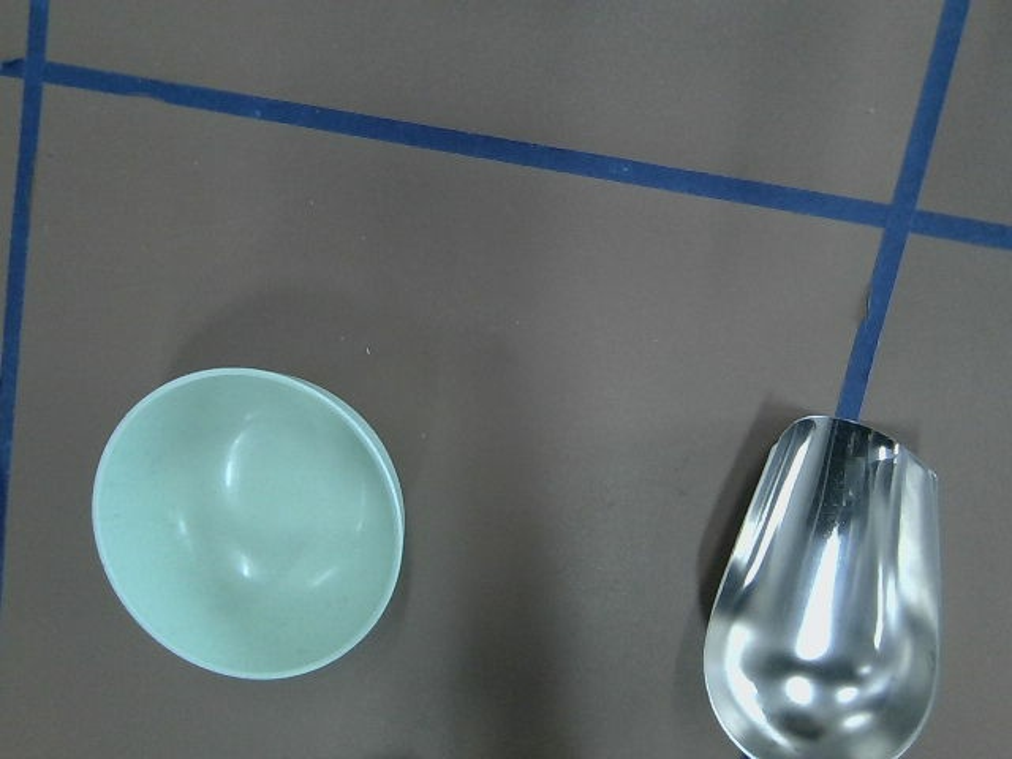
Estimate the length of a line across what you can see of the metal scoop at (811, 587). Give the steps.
Actual size: about 9.4 cm
Edges: (720, 587), (941, 587)
Apparent size = 941 - 720 = 221 px
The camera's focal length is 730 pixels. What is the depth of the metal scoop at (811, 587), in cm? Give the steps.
Distance from the camera = focal length * actual size / apparent size = 730 * 9.4 / 221 = 31.0 cm
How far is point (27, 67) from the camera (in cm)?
34.1
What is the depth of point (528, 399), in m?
0.337
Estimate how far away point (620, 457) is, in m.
0.336
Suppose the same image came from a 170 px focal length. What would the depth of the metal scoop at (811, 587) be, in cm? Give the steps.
Distance from the camera = focal length * actual size / apparent size = 170 * 9.4 / 221 = 7.2 cm
